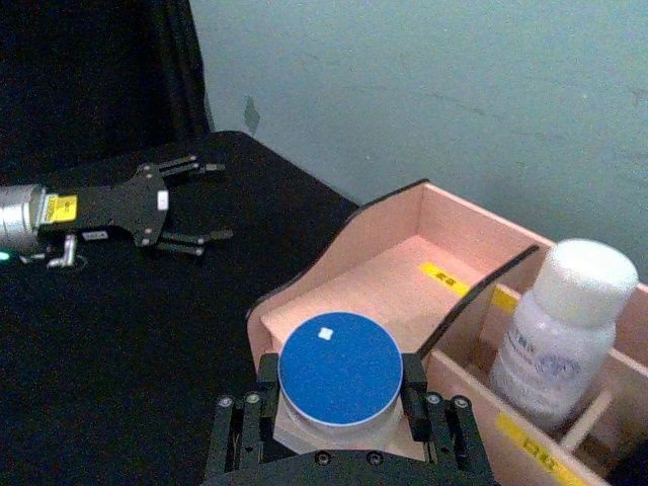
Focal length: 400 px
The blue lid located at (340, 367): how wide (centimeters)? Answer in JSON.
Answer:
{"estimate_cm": 5}
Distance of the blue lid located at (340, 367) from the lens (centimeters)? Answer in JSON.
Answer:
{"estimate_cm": 15}
